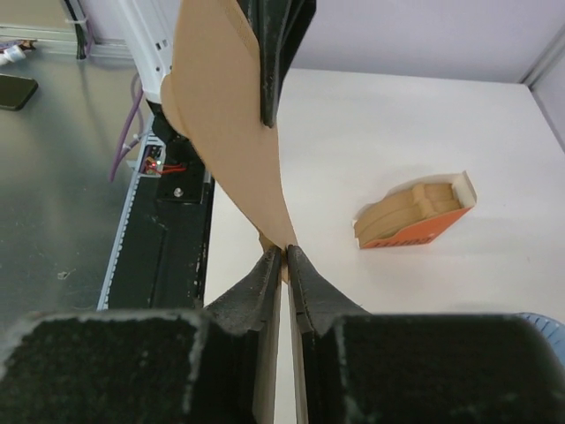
Please report the distance between the lens and pixel (352, 164). Answer in cm. Leave out the unit. 63.7
Tell me how far into the scene the filter at (225, 116) sits, measured from the camera. Answer in cm. Leave out the unit. 13.3
Pixel (402, 291) is how far from the camera in cm? Leave out the unit. 52.1
